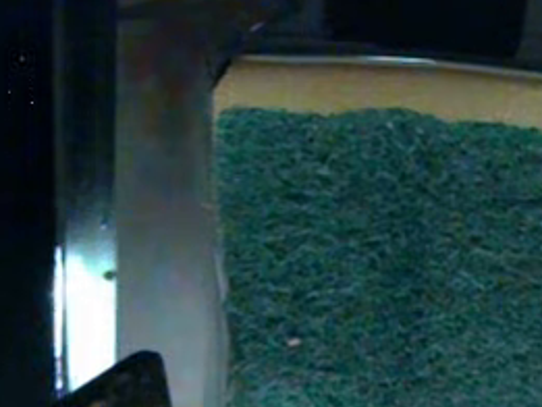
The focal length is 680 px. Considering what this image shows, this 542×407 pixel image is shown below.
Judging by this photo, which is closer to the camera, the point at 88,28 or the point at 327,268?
the point at 327,268

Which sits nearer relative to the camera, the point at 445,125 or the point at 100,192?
the point at 445,125

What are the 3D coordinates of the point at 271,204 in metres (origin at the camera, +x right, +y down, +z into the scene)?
(0.000, 0.000, 0.090)

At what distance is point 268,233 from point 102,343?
0.191 ft

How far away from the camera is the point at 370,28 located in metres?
0.106

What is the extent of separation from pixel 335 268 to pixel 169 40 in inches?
1.94

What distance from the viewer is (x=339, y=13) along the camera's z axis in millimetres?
107

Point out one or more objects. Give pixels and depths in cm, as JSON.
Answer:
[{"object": "sponge", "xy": [424, 277], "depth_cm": 8.9}]

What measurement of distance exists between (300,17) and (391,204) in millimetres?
39

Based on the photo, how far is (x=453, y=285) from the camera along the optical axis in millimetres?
89

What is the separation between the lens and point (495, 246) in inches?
3.38

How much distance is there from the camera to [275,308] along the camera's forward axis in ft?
0.312

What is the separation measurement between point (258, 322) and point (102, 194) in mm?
44

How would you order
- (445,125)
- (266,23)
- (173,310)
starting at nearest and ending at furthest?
1. (445,125)
2. (266,23)
3. (173,310)

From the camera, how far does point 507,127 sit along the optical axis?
81mm

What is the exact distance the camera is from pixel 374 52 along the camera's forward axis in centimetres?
10.7

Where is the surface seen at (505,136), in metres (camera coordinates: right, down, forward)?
(0.029, -0.008, 0.081)

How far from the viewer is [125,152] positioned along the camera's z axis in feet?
0.403
